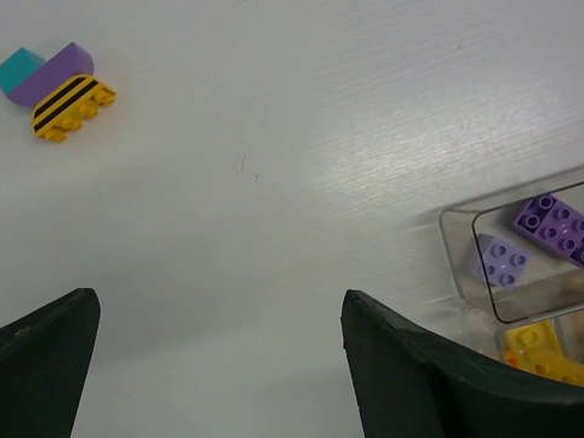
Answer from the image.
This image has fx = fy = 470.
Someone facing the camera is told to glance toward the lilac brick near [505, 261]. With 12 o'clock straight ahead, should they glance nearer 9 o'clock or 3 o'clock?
9 o'clock
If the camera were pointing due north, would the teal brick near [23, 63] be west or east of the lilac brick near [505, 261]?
West
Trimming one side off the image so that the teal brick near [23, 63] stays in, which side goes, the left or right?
Right
